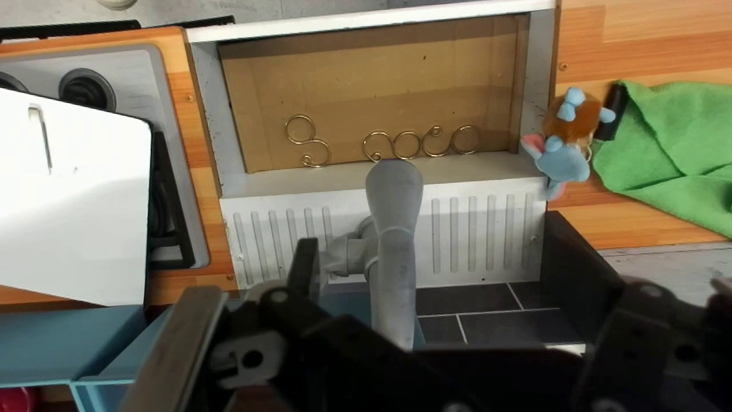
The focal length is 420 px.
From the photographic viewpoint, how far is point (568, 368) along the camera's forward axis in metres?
0.091

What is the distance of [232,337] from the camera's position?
108 mm

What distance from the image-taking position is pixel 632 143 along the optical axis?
1.212ft

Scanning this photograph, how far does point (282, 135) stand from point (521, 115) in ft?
0.847

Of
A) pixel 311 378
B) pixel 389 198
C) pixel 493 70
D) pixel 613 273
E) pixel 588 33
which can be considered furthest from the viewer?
pixel 493 70

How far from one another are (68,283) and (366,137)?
32.7 centimetres

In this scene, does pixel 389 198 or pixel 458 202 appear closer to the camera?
pixel 389 198

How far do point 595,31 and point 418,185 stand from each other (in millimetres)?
224

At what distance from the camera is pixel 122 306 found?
39.9 centimetres

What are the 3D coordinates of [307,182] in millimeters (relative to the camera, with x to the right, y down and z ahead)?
(-60, -25, 425)

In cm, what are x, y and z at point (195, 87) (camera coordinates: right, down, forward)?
(-15.0, -10.5, 37.0)

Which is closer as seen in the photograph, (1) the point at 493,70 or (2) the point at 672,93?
(2) the point at 672,93

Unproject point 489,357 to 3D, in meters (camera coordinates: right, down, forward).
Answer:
(0.028, 0.034, 0.095)

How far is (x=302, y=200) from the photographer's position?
39.4cm

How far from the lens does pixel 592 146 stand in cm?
36.9

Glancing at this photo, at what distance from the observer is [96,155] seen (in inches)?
14.05

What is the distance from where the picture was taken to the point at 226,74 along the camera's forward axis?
43.5cm

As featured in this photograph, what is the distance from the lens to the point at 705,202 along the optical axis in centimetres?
38.0

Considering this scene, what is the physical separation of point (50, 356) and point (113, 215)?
0.399ft

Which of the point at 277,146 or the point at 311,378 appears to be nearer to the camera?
the point at 311,378

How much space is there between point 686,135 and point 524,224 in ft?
0.500

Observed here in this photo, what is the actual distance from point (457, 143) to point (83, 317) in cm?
41.1

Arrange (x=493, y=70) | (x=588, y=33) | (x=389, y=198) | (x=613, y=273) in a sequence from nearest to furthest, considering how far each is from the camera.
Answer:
(x=389, y=198), (x=613, y=273), (x=588, y=33), (x=493, y=70)
